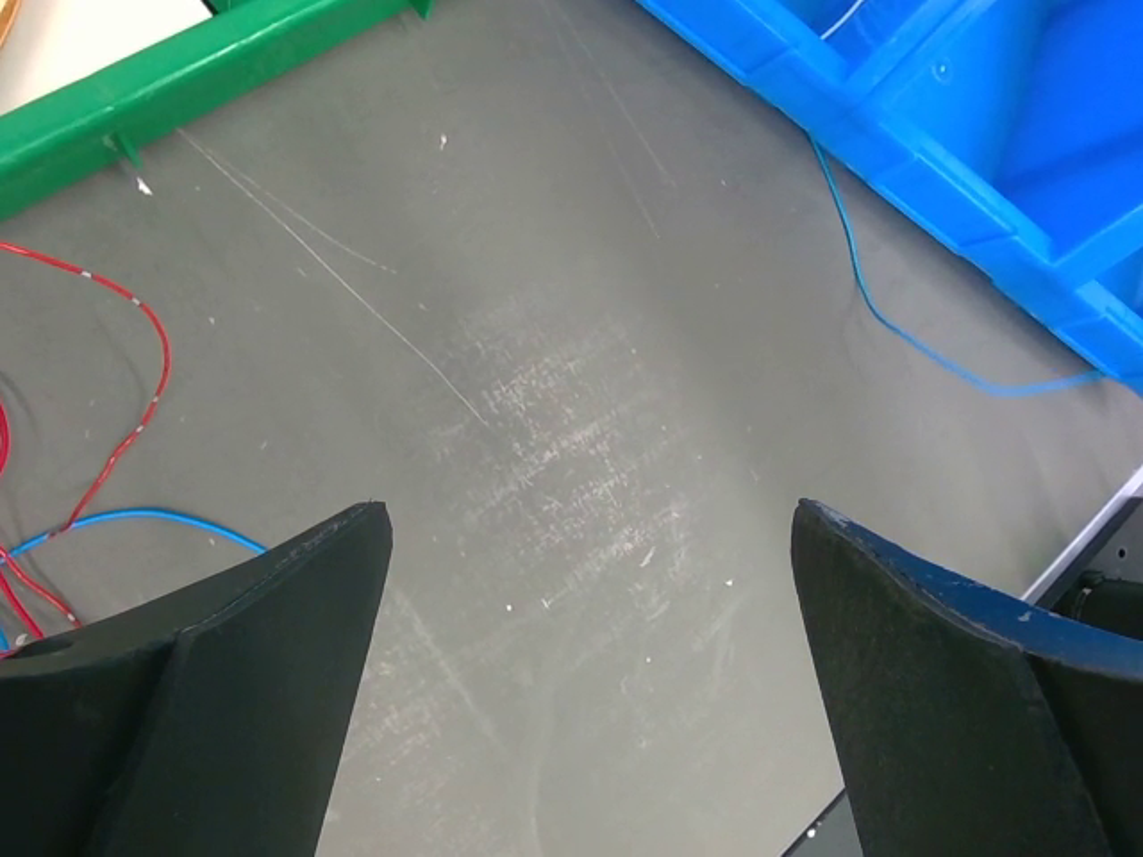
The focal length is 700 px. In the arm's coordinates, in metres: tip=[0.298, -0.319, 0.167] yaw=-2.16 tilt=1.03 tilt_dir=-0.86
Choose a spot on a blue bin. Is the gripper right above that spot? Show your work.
Blue bin: at (1001, 125)
Where the gripper would land: (442, 509)
Error right in the image ≈ 0.336 m
Error up in the image ≈ 0.232 m
Image right, in the arm's axes = (cos(yaw), sin(yaw)) = (cos(-2.16), sin(-2.16)) = (-0.556, -0.831)
Image up, in the arm's axes = (-sin(yaw), cos(yaw)) = (0.831, -0.556)
Move = error right × image right + error up × image up = 0.336 × (-0.556, -0.831) + 0.232 × (0.831, -0.556) = (0.006, -0.408) m
New position = tip + move = (0.298, -0.319) + (0.006, -0.408) = (0.304, -0.727) m
Length of the move = √(0.006² + (-0.408)²) = 0.408 m
Lined up (within 0.02 m)? 0.408 ≥ 0.02, so no
